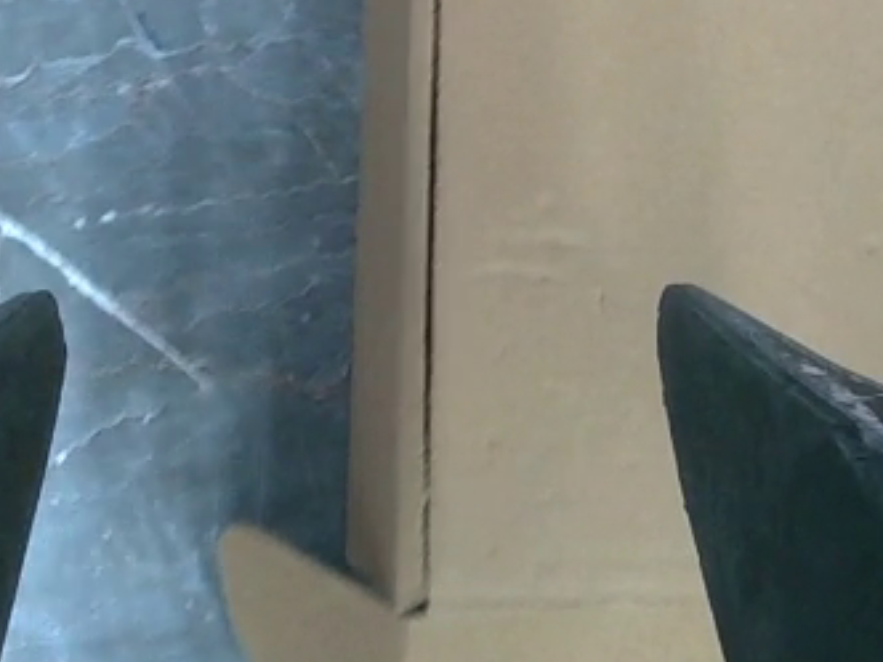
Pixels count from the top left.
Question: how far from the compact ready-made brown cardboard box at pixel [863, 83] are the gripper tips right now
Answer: 15.7 cm.

